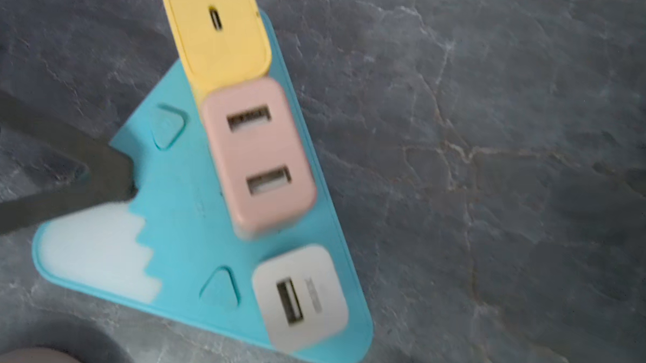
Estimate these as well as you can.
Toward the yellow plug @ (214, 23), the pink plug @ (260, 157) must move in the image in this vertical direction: up.
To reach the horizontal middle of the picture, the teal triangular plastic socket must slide right.
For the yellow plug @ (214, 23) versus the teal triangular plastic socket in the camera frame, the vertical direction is up.
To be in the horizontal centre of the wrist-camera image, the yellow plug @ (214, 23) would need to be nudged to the right.
